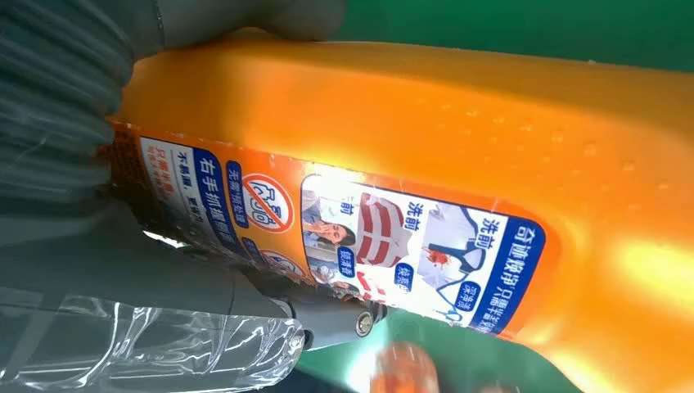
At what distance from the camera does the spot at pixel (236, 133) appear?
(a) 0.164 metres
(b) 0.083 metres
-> (b)
